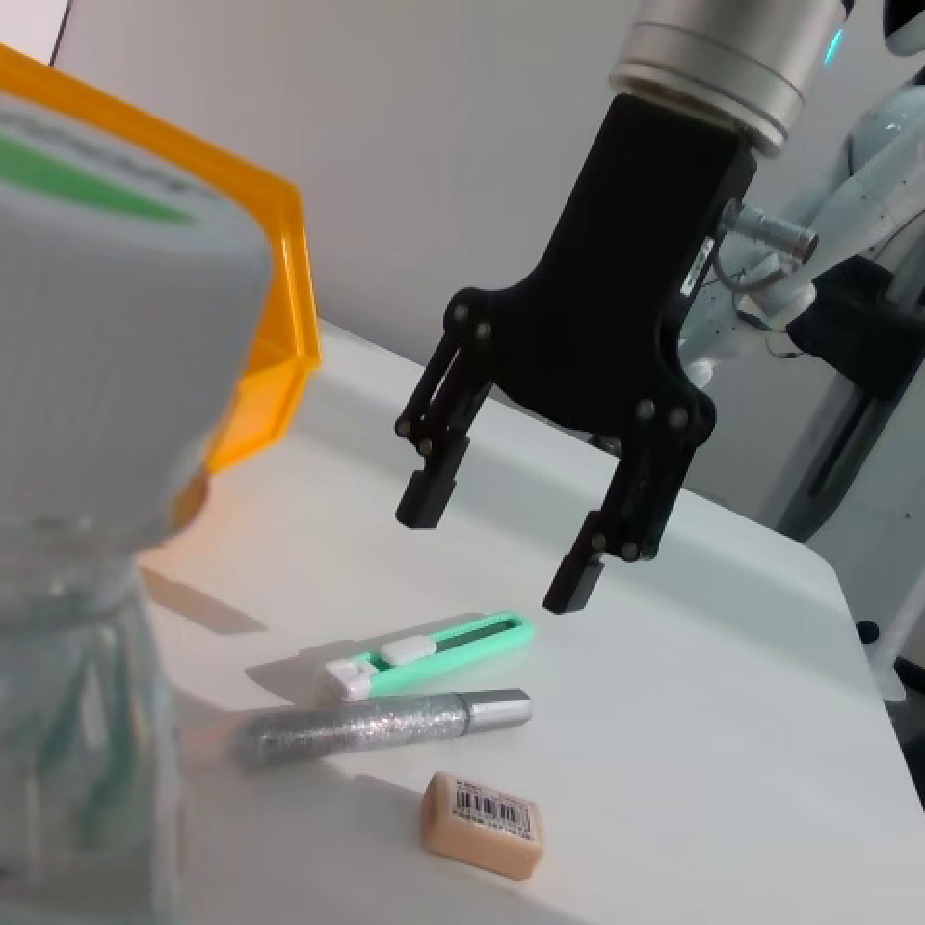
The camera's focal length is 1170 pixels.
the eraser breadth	0.9 inches.
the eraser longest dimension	1.4 inches.
